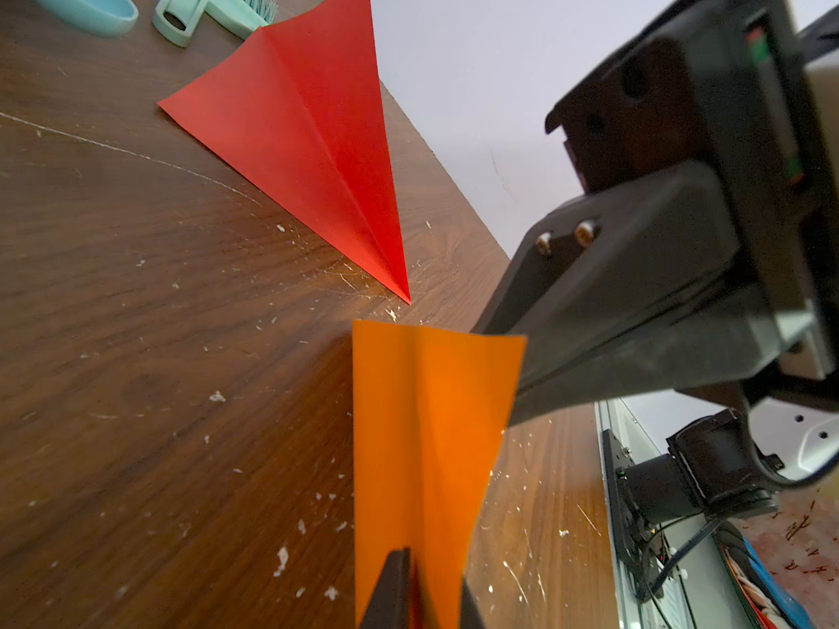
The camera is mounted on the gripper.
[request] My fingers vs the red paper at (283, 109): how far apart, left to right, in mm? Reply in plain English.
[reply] Centering the tool tip on the red paper at (283, 109) calls for a sideways translation of 107 millimetres left.
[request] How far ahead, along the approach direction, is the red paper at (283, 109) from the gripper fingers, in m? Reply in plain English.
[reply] The approach depth from the fingertips to the red paper at (283, 109) is about 0.280 metres.
